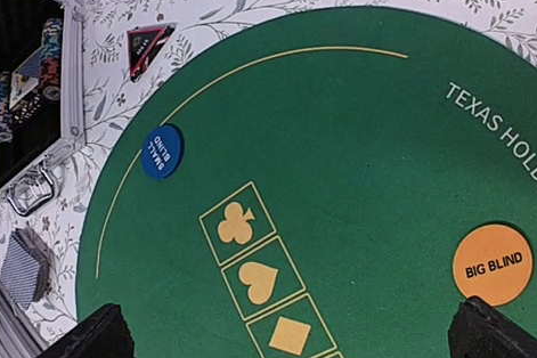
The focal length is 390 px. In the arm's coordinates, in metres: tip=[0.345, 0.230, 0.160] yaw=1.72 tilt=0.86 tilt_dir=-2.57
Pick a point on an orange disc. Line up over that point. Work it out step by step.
Orange disc: at (493, 259)
Where the gripper would land: (394, 281)
Gap right in the image ≈ 0.061 m
Gap up in the image ≈ 0.008 m
Image right, in the arm's axes = (cos(yaw), sin(yaw)) = (cos(1.72), sin(1.72)) = (-0.149, 0.989)
Image up, in the arm's axes = (-sin(yaw), cos(yaw)) = (-0.989, -0.149)
Move = gap right · image right + gap up · image up = 0.061 · (-0.149, 0.989) + 0.008 · (-0.989, -0.149) = (-0.017, 0.059) m
New position = tip + move = (0.345, 0.230) + (-0.017, 0.059) = (0.328, 0.289) m
Length of the move = √((-0.017)² + 0.059²) = 0.061 m
Lined up already (within 0.02 m)? 0.061 ≥ 0.02, so no
